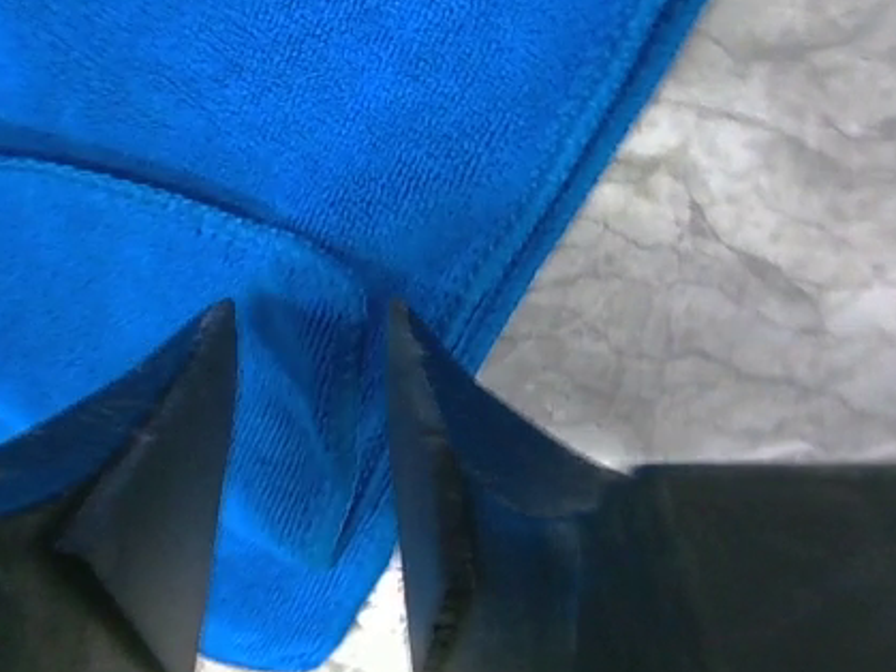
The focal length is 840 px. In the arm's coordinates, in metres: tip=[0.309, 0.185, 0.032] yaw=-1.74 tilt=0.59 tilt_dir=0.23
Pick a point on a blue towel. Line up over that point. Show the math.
Blue towel: pixel (60, 31)
Where the gripper would land: (326, 297)
Gap right in the picture ≈ -0.051 m
Gap up in the picture ≈ 0.049 m
Picture right, in the arm's axes = (cos(yaw), sin(yaw)) = (cos(-1.74), sin(-1.74)) = (-0.168, -0.986)
Picture up, in the arm's axes = (-sin(yaw), cos(yaw)) = (0.986, -0.168)
Move = gap right × picture right + gap up × picture up = -0.051 × (-0.168, -0.986) + 0.049 × (0.986, -0.168) = (0.057, 0.042) m
Goal = tip + move = (0.309, 0.185) + (0.057, 0.042) = (0.366, 0.227) m
Distance to move = √(0.057² + 0.042²) = 0.071 m
Lined up to begin with (within 0.02 m)? 0.071 ≥ 0.02, so no
